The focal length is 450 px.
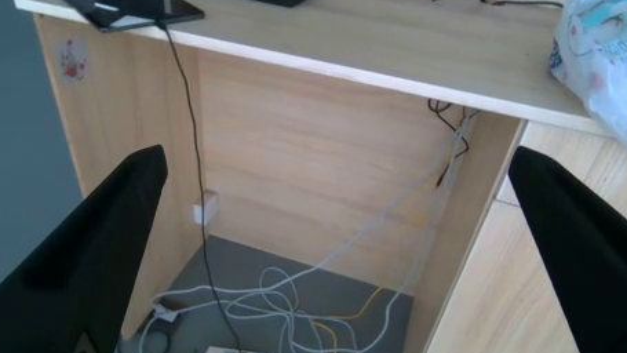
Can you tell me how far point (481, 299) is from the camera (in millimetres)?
730

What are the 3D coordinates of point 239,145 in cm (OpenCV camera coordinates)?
(-20.6, -8.4, 128.5)

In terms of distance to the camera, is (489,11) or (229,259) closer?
(489,11)

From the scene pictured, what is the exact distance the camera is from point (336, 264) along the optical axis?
4.765 feet

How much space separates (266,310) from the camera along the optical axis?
1.340m

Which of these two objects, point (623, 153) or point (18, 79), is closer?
point (623, 153)

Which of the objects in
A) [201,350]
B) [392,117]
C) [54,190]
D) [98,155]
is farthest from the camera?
[54,190]

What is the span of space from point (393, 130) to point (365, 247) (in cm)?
41.5

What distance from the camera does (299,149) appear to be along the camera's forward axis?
1.236m

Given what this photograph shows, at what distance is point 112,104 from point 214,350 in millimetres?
680

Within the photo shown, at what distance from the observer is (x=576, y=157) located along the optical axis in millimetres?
555

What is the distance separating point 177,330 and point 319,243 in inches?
18.88

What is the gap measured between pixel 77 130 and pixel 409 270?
0.974 meters

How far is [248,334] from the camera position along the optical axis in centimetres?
128.2

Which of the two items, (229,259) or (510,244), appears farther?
(229,259)

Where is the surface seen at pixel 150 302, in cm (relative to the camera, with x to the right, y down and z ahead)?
(-46.4, 36.4, 130.7)

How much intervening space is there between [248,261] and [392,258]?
457mm

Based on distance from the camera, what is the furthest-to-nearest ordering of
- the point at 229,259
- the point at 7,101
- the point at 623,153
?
the point at 7,101 > the point at 229,259 > the point at 623,153

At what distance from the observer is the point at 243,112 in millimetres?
1216

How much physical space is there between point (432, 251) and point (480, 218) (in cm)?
59.4

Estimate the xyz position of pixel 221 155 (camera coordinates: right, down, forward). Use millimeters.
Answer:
(-264, -58, 1324)

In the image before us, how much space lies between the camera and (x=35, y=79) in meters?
2.131

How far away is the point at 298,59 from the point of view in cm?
58.5
